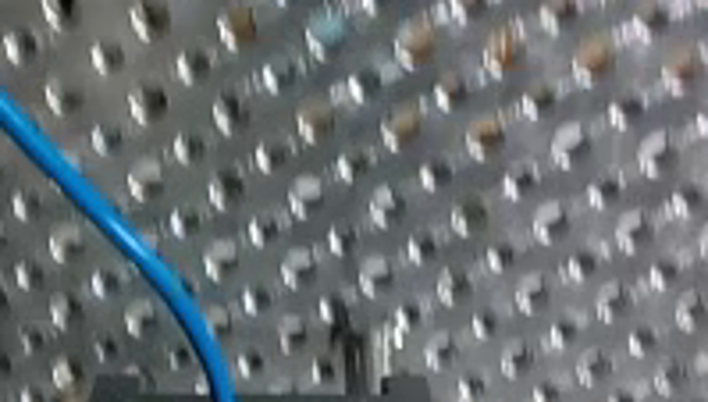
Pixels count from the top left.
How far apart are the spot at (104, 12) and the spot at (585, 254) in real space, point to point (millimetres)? 132 mm
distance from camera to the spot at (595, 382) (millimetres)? 295 mm
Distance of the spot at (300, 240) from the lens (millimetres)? 273 mm
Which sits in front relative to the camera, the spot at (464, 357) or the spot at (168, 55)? the spot at (168, 55)
